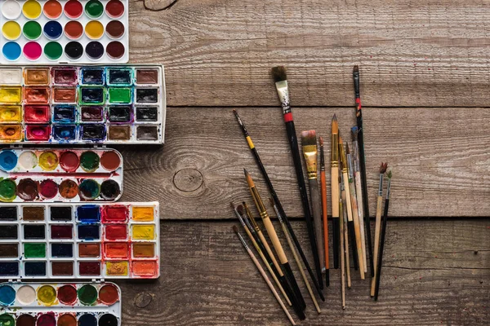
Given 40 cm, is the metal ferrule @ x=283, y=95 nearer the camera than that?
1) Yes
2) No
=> 2
